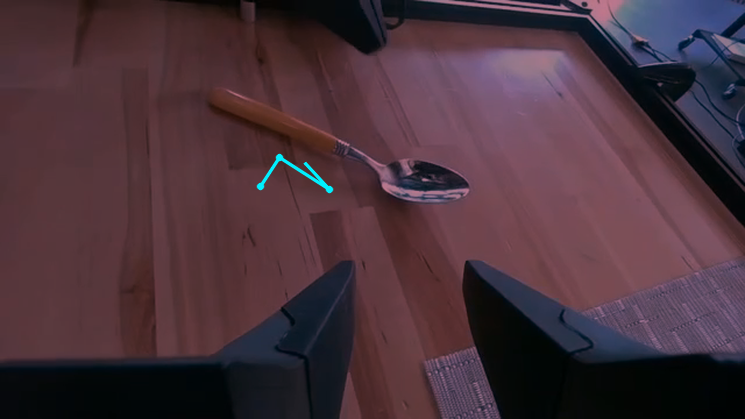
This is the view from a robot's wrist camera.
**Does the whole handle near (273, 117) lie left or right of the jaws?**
It's left for the whole handle near (273, 117).

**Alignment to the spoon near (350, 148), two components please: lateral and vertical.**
Go 1.2 inches to the left and 0.1 inches up.

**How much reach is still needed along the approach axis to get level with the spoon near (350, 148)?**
The spoon near (350, 148) is 6.6 inches ahead.

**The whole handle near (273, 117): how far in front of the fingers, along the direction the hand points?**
Around 6.7 inches forward.

